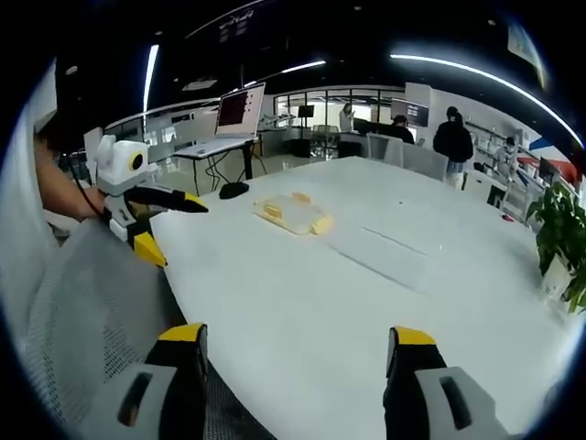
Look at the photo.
How far away does the spot at (x=272, y=314) sit from the point where this was shot?
(a) 46.2 centimetres
(b) 22.7 centimetres
(b)
What depth would a depth sensor at the camera report for the spot at (x=404, y=117)?
(a) 96.5 centimetres
(b) 182.1 centimetres
(c) 649.2 centimetres
(d) 343.9 centimetres
(b)
Calculate the distance from the spot at (x=216, y=206) to the spot at (x=404, y=117).
(a) 251.3 centimetres
(b) 59.2 centimetres
(c) 122.0 centimetres
(d) 517.9 centimetres
(a)
Is the spot at (x=424, y=190) less than 40 centimetres out from the lens?
(a) No
(b) Yes
(a)
Find the depth of the spot at (x=318, y=96).
(a) 915.9 centimetres
(b) 474.8 centimetres
(b)
